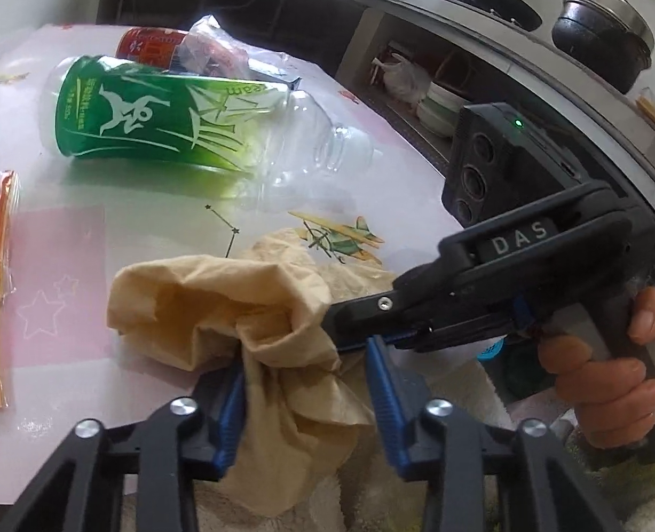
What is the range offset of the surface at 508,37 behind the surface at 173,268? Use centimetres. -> ~41.5 centimeters
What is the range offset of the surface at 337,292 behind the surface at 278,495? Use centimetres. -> ~5.2 centimeters
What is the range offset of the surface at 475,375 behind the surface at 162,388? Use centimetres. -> ~8.7 centimeters
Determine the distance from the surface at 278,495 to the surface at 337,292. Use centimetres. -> ~9.2 centimeters
